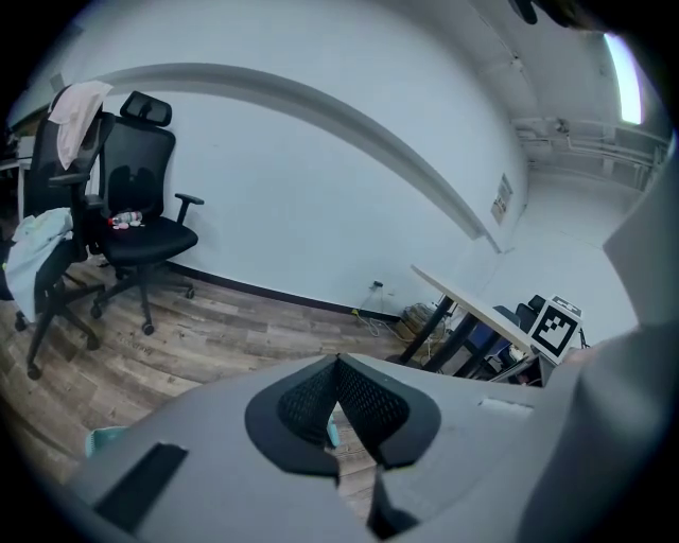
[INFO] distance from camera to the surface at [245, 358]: 723 mm.
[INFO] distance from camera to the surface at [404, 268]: 1534 mm.
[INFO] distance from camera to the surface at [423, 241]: 1454 mm.
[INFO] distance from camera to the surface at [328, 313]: 1452 mm.
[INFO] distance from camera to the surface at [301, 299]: 1369 mm.
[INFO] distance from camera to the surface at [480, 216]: 1336 mm.
